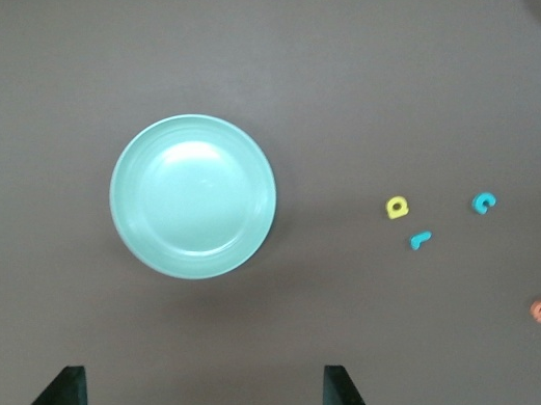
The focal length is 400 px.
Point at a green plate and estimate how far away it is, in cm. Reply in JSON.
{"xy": [193, 196], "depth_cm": 50.2}
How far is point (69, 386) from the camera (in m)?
0.133
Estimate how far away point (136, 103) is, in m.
0.488
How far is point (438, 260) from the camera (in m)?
0.520
